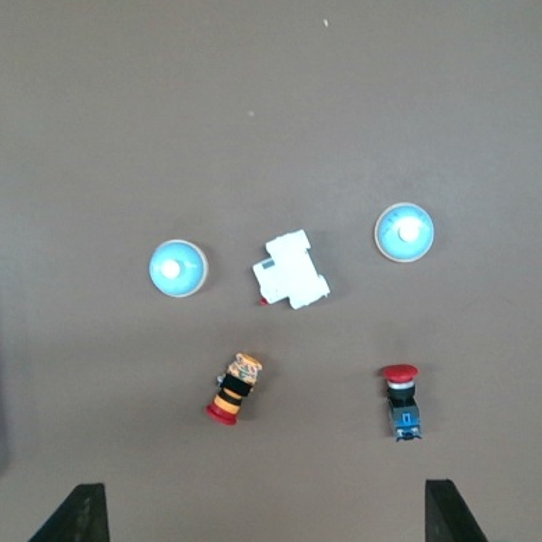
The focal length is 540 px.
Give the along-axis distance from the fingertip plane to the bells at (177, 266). 42.1 cm
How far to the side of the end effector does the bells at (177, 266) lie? Left 11.7 cm
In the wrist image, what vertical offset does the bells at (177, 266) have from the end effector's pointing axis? Up 4.1 cm
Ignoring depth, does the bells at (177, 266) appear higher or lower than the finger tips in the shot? Higher
